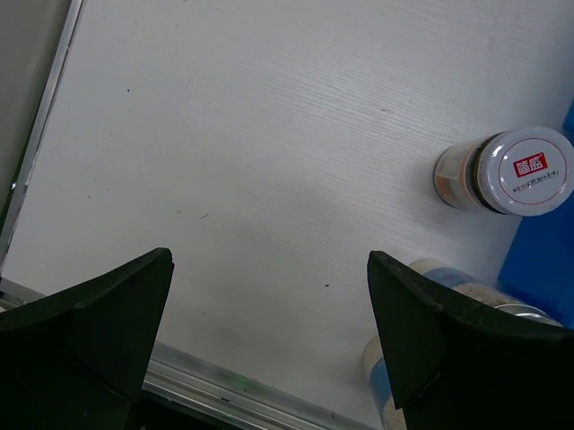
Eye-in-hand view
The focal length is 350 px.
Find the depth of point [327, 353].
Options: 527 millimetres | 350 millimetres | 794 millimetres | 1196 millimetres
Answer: 350 millimetres
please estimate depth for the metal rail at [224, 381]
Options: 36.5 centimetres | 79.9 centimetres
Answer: 36.5 centimetres
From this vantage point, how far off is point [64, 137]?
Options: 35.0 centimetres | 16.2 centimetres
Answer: 35.0 centimetres
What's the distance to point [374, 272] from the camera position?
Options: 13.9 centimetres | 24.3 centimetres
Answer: 13.9 centimetres
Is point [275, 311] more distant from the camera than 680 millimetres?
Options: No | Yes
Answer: No
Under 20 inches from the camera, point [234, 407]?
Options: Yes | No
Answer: Yes
